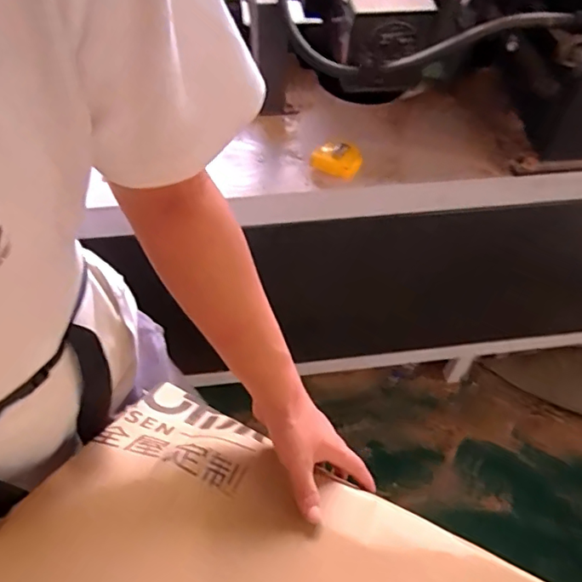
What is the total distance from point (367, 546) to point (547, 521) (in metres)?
1.125

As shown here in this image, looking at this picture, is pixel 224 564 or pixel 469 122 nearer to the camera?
pixel 224 564

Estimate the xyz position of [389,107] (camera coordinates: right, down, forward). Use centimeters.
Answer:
(18.6, -34.3, 102.2)

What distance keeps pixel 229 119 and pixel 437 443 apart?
1294mm

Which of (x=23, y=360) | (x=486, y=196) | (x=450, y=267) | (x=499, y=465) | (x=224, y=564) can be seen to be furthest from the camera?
(x=450, y=267)

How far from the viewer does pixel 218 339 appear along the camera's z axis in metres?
0.513

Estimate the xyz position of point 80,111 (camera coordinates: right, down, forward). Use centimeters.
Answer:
(-10.4, -8.8, 27.0)

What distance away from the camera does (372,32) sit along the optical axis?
81.2cm

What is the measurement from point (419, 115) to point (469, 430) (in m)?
0.893

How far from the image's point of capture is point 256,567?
1.609ft

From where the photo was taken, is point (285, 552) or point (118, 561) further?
point (285, 552)

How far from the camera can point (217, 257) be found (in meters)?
0.465

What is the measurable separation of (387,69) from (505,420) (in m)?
1.062

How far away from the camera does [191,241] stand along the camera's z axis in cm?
45.5

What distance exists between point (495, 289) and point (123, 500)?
4.459 ft

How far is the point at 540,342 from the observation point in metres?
1.454

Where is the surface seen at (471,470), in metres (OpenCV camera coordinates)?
(0.484, 0.483, 1.407)

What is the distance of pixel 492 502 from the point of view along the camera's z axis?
1.370m

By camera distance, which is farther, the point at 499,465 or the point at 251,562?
the point at 499,465

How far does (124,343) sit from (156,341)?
97 mm

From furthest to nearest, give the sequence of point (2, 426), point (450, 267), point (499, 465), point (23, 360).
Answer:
point (450, 267) → point (499, 465) → point (2, 426) → point (23, 360)

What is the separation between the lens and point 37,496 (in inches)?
17.99

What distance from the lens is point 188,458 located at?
1.745ft
